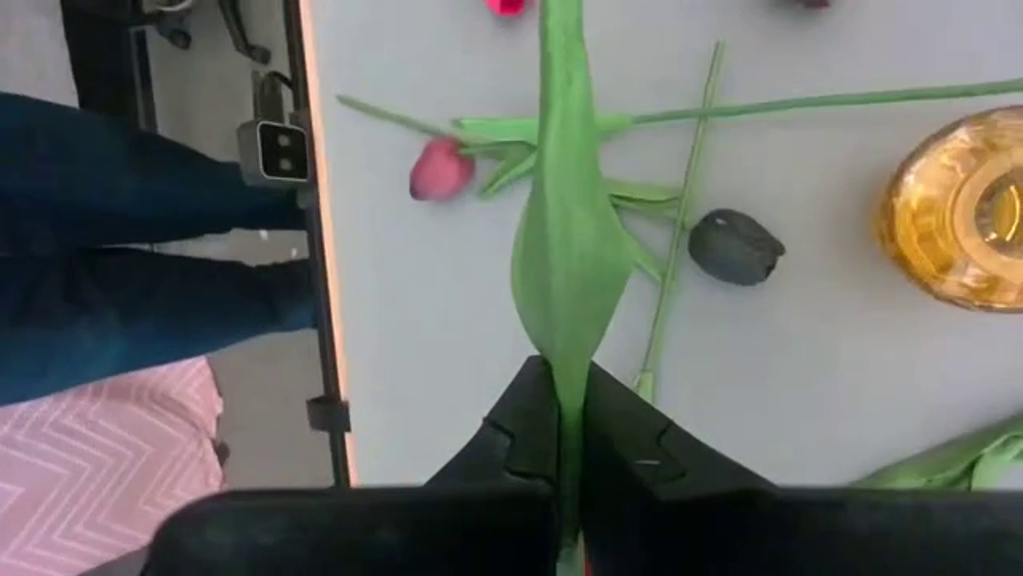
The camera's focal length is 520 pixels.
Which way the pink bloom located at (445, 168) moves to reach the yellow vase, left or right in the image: right.
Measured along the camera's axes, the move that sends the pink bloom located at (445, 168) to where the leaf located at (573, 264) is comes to 54 mm right, 75 mm down and 249 mm back.
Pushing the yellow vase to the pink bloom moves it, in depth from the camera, farther
